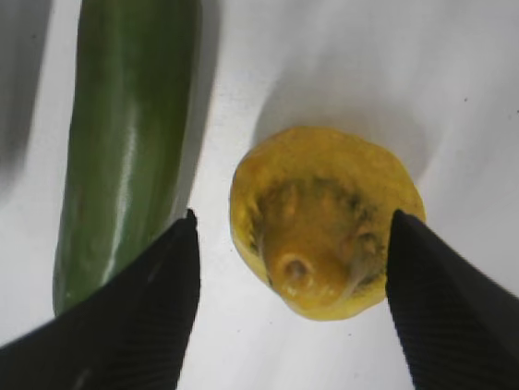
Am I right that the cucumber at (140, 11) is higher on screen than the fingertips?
yes
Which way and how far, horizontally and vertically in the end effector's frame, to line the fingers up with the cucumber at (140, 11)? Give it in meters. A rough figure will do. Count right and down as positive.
(-0.05, -0.05)
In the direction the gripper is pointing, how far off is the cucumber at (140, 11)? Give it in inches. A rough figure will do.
2
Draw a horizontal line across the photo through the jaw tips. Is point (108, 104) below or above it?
above
